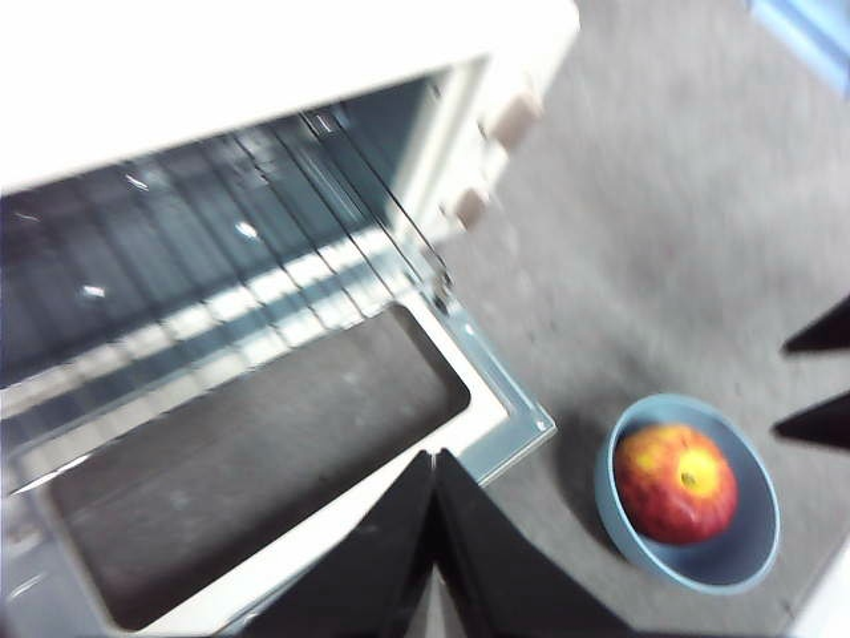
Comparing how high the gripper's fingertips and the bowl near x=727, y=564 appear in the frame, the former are higher.
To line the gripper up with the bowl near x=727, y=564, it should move 18.5 centimetres right and 21.1 centimetres down.
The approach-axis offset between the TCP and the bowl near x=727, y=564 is 20.3 centimetres.
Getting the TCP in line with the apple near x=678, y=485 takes 15.1 centimetres right and 15.9 centimetres down.
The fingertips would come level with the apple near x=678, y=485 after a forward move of 21.3 centimetres.
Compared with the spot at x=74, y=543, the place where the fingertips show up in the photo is higher.
